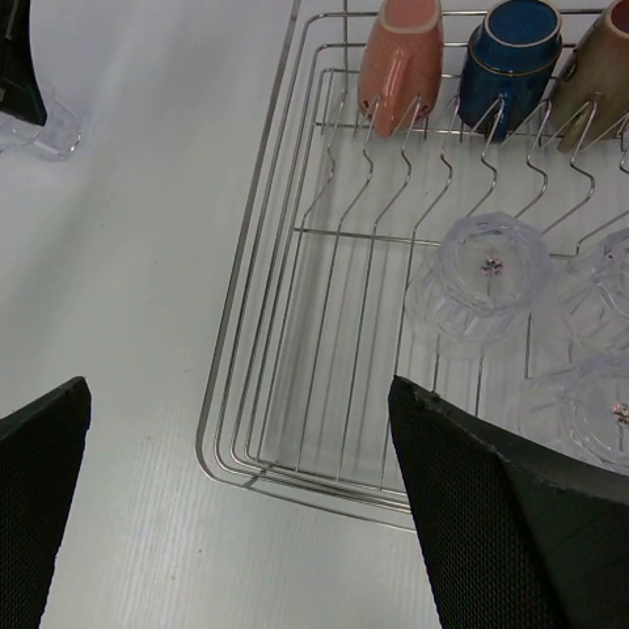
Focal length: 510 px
**Question:** Of the two upright gridlines in a rule-of-thirds overlay, which one, left or right, is more distant from the blue mug at [514, 51]?
**Answer:** Left

**Question:** If the salmon mug at [404, 53] tows the blue mug at [514, 51] behind it, which way is the pair heading in the image, left or right?
**Answer:** Left

**Question:** From the camera's view, which side of the gripper, left or right, is the same side the salmon mug at [404, 53] is on?
**Answer:** Right

